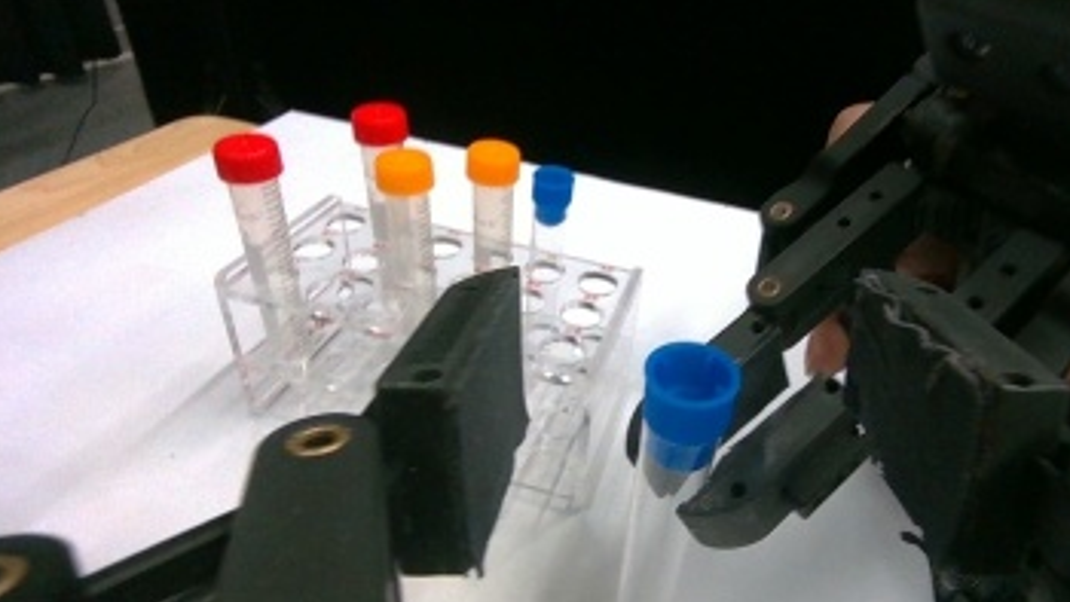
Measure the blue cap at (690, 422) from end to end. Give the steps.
Actual span ≈ 2.2 cm
Endpoints: (687, 470), (695, 345)
Apparent span = √((695 - 687)² + (470 - 345)²) = 125 px
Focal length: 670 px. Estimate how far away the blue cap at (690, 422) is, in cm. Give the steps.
Depth = focal length · actual span / apparent span = 670 · 2.2 / 125 = 11.8 cm
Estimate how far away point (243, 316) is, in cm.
34.3
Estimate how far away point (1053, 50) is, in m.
0.114
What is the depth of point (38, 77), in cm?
194.2
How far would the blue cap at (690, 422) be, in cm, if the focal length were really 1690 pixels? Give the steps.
Depth = focal length · actual span / apparent span = 1690 · 2.2 / 125 = 29.7 cm
